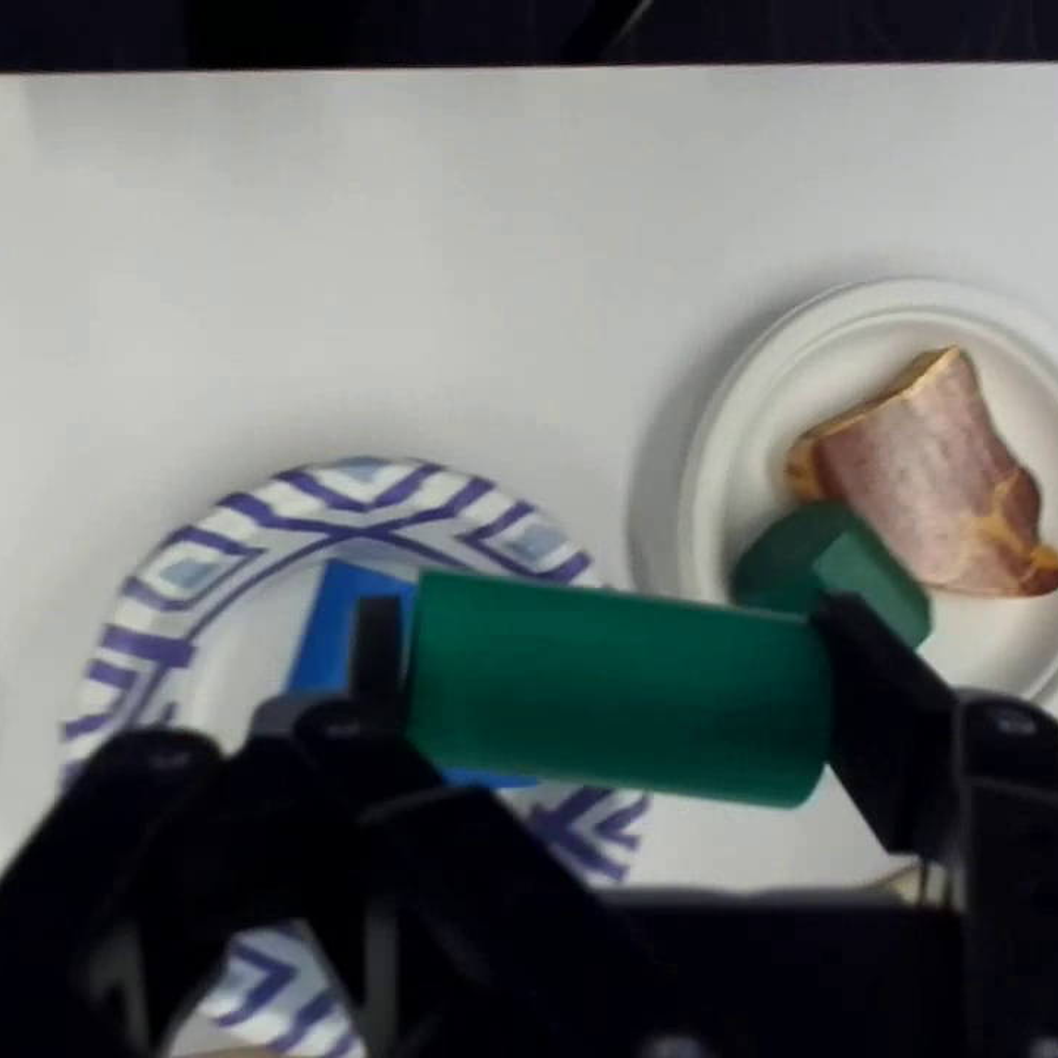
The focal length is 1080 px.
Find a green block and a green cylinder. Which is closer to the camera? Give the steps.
Green block: at (816, 556), depth ~ 28.8 cm
Green cylinder: at (607, 688), depth ~ 15.5 cm
Depths: 15.5 < 28.8
Answer: green cylinder
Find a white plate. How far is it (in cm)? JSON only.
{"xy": [190, 663], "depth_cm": 29.2}
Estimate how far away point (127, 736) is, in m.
0.116
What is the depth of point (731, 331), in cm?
32.6
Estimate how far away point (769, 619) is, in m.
0.163
